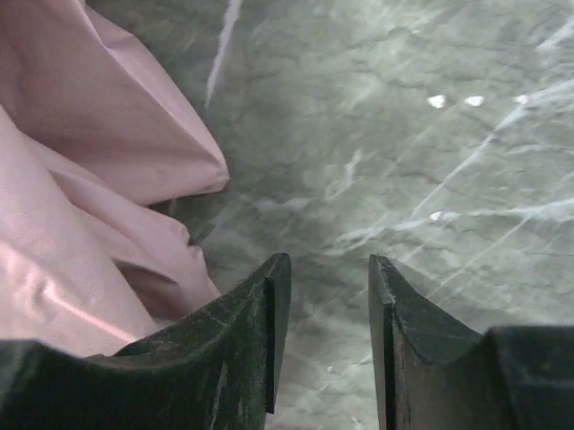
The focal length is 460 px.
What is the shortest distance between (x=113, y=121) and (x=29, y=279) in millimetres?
52

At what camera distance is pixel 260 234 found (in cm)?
16.2

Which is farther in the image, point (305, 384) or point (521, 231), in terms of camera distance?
point (305, 384)

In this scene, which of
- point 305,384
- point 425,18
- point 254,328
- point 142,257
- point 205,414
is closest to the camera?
point 205,414

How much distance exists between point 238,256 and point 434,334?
0.324 ft

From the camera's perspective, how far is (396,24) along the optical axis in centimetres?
12.9

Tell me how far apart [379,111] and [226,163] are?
0.178 feet

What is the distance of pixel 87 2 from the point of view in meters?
0.16

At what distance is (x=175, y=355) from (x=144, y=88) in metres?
0.10

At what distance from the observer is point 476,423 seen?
0.126ft

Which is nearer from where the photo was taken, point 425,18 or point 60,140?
point 425,18

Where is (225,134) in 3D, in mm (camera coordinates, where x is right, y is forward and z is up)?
(-20, 156, 27)

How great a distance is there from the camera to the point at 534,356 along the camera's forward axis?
0.03 m

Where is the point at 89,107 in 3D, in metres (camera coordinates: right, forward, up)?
(-0.060, 0.148, 0.033)

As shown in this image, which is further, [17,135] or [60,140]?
[60,140]

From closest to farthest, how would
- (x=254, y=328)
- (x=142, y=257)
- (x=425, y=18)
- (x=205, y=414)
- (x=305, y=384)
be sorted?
(x=205, y=414)
(x=254, y=328)
(x=425, y=18)
(x=142, y=257)
(x=305, y=384)

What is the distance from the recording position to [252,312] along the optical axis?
0.10 metres

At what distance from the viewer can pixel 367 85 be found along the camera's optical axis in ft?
0.45

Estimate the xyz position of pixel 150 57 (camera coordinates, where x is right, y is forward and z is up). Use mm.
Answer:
(-44, 154, 52)

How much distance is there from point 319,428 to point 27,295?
11.1 cm

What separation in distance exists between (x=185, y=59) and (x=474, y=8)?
0.09m

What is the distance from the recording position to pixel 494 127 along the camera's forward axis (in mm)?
127

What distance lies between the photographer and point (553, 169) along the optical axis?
0.12 meters
